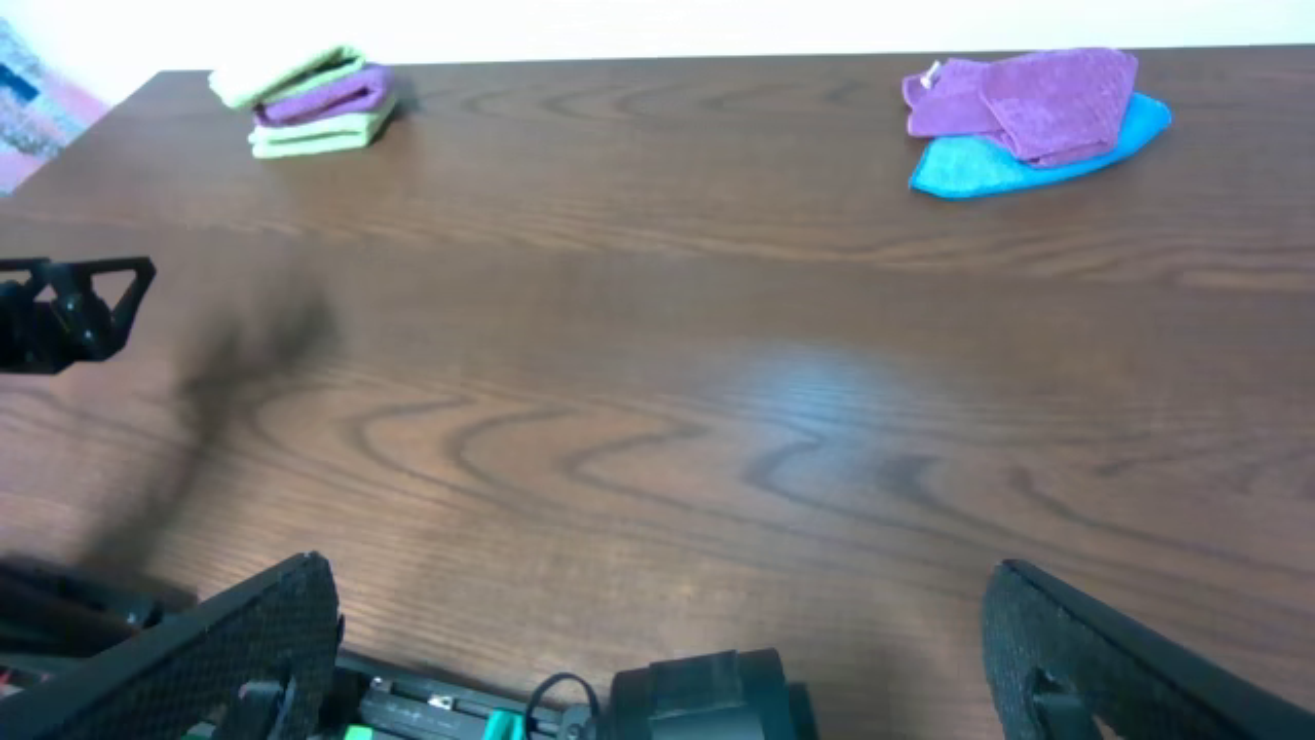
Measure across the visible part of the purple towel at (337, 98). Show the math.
True size ≈ 16.0 cm
Edges: (264, 125), (389, 80)
Apparent size = √((389 - 264)² + (125 - 80)²) = 133 px
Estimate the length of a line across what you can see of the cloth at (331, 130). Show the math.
True size ≈ 17.3 cm
Edges: (253, 149), (385, 118)
Apparent size = √((385 - 253)² + (149 - 118)²) = 136 px
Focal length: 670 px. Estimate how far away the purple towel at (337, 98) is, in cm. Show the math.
Depth = focal length · true size / apparent size = 670 · 16.0 / 133 = 80.6 cm
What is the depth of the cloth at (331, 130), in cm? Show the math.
Depth = focal length · true size / apparent size = 670 · 17.3 / 136 = 85.2 cm
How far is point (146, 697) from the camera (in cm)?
6.2
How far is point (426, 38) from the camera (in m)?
0.919
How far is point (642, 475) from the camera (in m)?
0.481
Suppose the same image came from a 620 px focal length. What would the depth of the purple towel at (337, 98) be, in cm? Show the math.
Depth = focal length · true size / apparent size = 620 · 16.0 / 133 = 74.6 cm
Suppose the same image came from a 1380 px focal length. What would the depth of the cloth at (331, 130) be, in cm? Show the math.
Depth = focal length · true size / apparent size = 1380 · 17.3 / 136 = 175.5 cm
